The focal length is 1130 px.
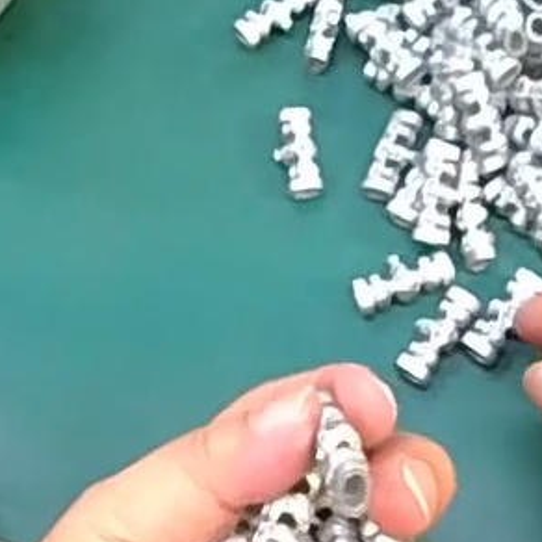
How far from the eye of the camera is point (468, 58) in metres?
0.34

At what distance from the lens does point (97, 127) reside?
1.220 ft

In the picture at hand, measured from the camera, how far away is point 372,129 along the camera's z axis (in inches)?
14.11

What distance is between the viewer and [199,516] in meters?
0.24

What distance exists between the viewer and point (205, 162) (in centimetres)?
36.4

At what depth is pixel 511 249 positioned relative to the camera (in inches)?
13.31

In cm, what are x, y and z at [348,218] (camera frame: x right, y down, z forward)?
(2.4, -1.7, 34.9)

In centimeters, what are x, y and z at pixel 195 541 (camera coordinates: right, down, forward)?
(-1.5, 5.5, 24.0)

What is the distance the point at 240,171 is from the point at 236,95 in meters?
0.03

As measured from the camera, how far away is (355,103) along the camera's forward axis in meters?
0.36

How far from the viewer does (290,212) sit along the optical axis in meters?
0.35

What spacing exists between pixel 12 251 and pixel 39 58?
7.1 centimetres

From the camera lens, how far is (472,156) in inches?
13.56

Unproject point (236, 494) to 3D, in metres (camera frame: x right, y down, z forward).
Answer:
(-0.007, 0.045, 0.235)

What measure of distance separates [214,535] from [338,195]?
0.14 metres

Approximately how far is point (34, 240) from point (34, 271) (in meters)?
0.01

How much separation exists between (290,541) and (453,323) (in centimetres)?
11.4
